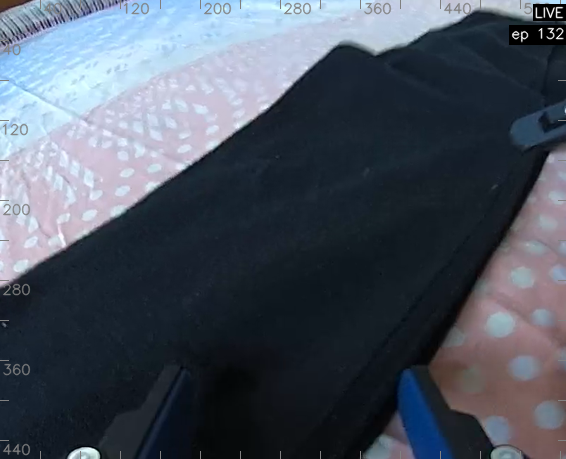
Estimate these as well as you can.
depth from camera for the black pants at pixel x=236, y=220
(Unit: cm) 20.7 centimeters
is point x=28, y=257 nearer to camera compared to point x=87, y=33 Yes
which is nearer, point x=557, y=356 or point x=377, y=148 Point x=557, y=356
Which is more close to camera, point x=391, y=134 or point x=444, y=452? Point x=444, y=452
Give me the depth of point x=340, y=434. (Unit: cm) 11.9 centimeters
